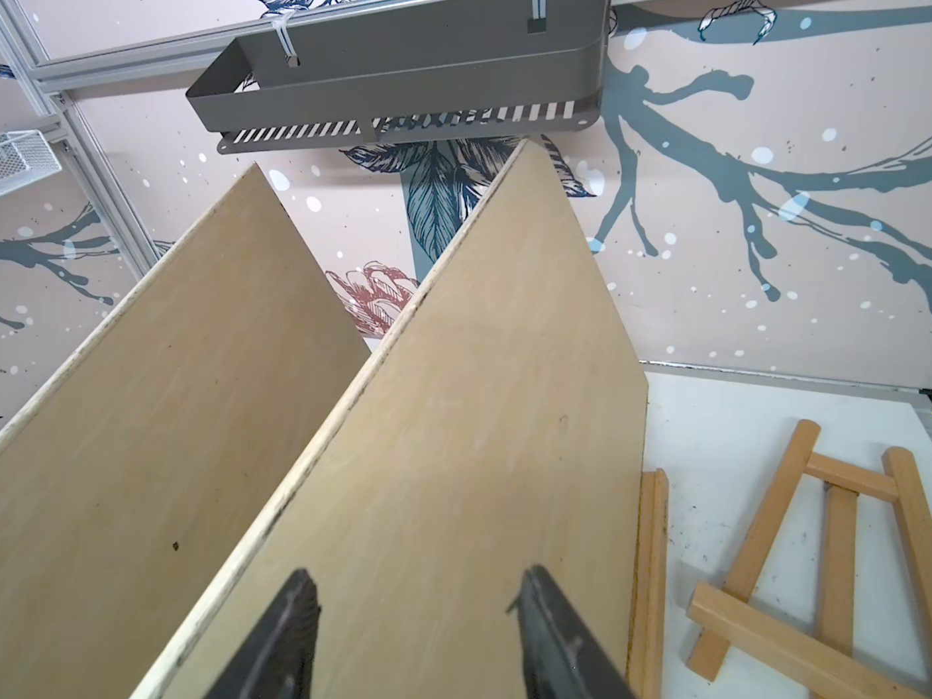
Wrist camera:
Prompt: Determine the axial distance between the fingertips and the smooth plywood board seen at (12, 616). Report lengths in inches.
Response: 2.0

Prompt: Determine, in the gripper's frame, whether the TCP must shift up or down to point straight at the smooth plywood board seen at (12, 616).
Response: down

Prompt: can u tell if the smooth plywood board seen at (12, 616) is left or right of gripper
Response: left

